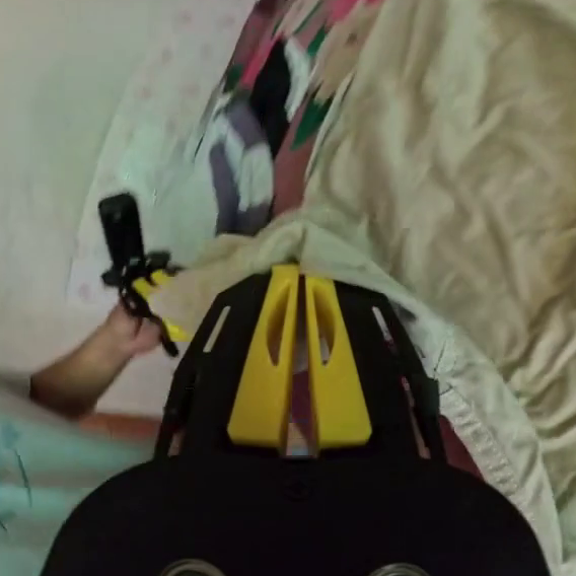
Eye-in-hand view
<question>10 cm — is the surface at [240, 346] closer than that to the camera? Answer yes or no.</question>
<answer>yes</answer>
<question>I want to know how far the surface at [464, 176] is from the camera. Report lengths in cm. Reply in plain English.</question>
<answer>The surface at [464, 176] lies at roughly 25.3 cm from the camera.</answer>
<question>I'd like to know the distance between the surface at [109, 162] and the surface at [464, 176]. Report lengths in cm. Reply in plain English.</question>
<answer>The estimated distance from the surface at [464, 176] to the surface at [109, 162] is 192.4 cm.</answer>
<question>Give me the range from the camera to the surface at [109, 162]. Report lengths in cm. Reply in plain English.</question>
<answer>The estimated depth of the surface at [109, 162] from the camera is 148.4 cm.</answer>
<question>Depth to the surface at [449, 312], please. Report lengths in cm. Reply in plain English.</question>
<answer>From where the picture was taken, the surface at [449, 312] is about 24.0 cm away.</answer>
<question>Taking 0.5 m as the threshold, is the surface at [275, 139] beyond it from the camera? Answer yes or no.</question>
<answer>yes</answer>
